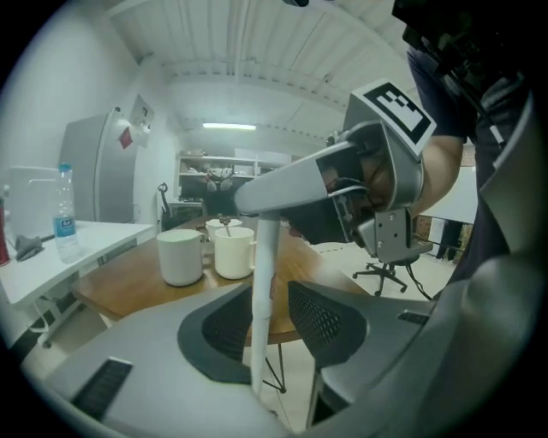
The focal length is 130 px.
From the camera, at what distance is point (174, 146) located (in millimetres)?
2427

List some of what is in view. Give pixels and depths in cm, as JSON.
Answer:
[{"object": "white handle", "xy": [261, 282], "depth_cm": 12.1}]

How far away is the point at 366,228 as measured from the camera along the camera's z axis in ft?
0.34

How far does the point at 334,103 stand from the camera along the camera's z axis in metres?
2.02

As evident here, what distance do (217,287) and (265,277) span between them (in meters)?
0.16

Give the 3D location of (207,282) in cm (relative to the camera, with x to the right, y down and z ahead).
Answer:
(-12.8, 13.9, 23.0)

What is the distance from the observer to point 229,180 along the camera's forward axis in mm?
1534

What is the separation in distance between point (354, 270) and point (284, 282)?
1.91 m

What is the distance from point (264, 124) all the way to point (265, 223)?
13.338ft

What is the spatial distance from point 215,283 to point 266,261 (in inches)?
6.79

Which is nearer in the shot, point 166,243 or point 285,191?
point 285,191

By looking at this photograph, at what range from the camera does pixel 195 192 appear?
288.0 cm

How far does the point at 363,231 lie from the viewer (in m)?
0.10

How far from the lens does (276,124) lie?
3220 mm

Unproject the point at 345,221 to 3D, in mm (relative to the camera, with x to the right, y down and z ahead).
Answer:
(85, 8, 134)

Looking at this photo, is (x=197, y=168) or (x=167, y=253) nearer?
(x=167, y=253)

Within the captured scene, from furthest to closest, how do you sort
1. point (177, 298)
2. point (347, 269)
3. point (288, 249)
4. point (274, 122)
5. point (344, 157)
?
point (274, 122) > point (347, 269) > point (288, 249) > point (177, 298) > point (344, 157)

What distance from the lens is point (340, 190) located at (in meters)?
0.10
